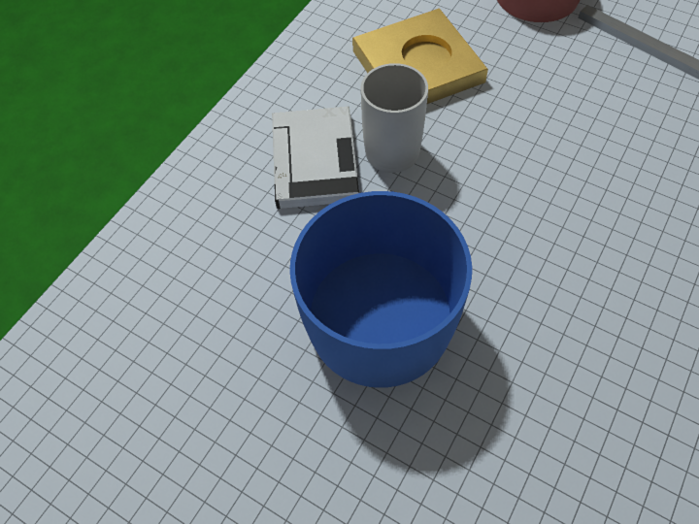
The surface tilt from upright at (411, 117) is 0°.
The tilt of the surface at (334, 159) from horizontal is 0°.
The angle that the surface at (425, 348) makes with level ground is 89°.
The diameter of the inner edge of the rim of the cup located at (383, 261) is 7 cm.
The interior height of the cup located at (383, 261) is 5 cm.
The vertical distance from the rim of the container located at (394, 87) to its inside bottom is 4 cm.
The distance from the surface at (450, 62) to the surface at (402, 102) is 6 cm.
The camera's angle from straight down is 30°.
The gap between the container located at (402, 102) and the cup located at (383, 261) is 5 cm.
